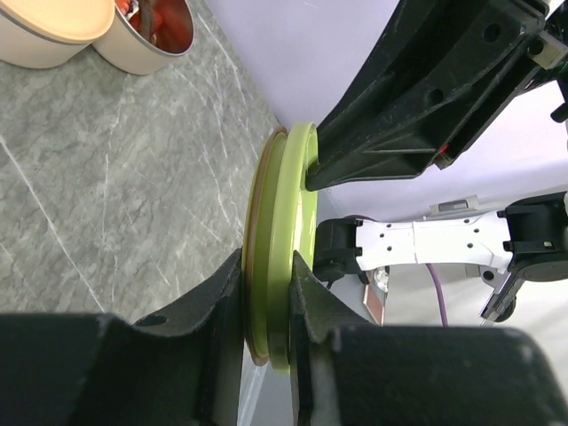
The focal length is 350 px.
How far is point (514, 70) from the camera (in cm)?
16.6
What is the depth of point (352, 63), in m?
0.617
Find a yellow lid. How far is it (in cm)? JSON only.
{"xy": [67, 21], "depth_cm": 27.5}
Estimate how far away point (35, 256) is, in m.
0.290
